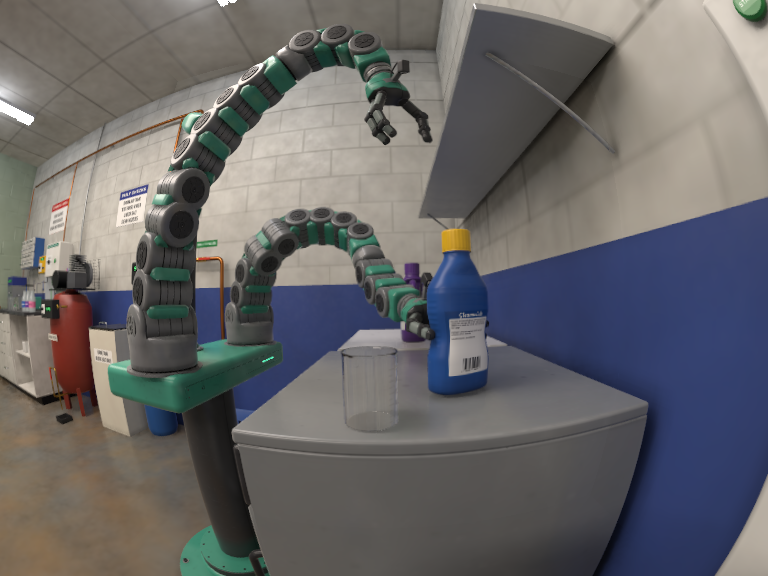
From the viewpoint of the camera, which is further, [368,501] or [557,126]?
[557,126]

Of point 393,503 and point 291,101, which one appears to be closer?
point 393,503

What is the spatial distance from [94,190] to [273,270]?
3.044 m

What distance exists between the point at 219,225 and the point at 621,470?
237.3 centimetres

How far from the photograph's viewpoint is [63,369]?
1.470 meters

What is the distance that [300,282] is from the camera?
1918 mm

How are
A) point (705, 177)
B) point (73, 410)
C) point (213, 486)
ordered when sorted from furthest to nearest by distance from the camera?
point (73, 410)
point (213, 486)
point (705, 177)

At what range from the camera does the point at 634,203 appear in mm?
365

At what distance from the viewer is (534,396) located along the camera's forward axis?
1.363ft

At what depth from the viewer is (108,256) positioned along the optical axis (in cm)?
200.0

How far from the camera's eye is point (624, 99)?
32.7 centimetres

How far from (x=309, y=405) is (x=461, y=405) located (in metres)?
0.225

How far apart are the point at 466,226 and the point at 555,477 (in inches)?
56.37

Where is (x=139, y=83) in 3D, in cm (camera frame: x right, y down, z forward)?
(-225.8, -188.9, 171.6)

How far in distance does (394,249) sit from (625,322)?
1.567 metres

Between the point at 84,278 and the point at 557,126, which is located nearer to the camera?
the point at 557,126

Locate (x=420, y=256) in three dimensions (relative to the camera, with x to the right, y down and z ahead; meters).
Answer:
(0.228, -0.197, 1.895)

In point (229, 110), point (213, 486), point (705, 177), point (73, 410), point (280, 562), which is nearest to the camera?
point (705, 177)

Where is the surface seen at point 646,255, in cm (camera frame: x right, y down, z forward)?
(40.5, -5.0, 34.8)

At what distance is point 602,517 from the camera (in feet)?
0.956

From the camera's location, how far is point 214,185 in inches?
77.50

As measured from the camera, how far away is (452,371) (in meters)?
0.451

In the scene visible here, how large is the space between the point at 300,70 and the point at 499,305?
99.6 cm
